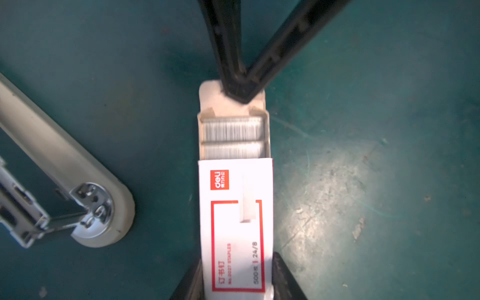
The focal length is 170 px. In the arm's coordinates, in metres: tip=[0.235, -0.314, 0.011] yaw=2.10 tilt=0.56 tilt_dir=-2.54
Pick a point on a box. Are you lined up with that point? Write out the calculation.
Box: at (235, 228)
Where the gripper would land: (235, 256)
Offset right in the image ≈ 0.000 m
Offset up in the image ≈ 0.018 m
Image right, in the arm's axes = (cos(yaw), sin(yaw)) = (cos(2.10), sin(2.10)) = (-0.505, 0.863)
Image up, in the arm's axes = (-sin(yaw), cos(yaw)) = (-0.863, -0.505)
Move = offset right * image right + offset up * image up = 0.000 * (-0.505, 0.863) + 0.018 * (-0.863, -0.505) = (-0.016, -0.009) m
Goal = tip + move = (0.235, -0.314) + (-0.016, -0.009) = (0.219, -0.323) m
Length of the move = sqrt((-0.016)^2 + (-0.009)^2) = 0.018 m
Lined up (within 0.02 m)? 0.018 < 0.02, so yes
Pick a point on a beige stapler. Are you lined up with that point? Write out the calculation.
Beige stapler: at (65, 158)
Where the gripper would land: (235, 256)
Offset right in the image ≈ -0.098 m
Offset up in the image ≈ 0.052 m
Image right, in the arm's axes = (cos(yaw), sin(yaw)) = (cos(2.10), sin(2.10)) = (-0.505, 0.863)
Image up, in the arm's axes = (-sin(yaw), cos(yaw)) = (-0.863, -0.505)
Move = offset right * image right + offset up * image up = -0.098 * (-0.505, 0.863) + 0.052 * (-0.863, -0.505) = (0.005, -0.111) m
Goal = tip + move = (0.235, -0.314) + (0.005, -0.111) = (0.240, -0.425) m
Length of the move = sqrt(0.005^2 + (-0.111)^2) = 0.111 m
Lined up (within 0.02 m)? 0.111 >= 0.02, so no
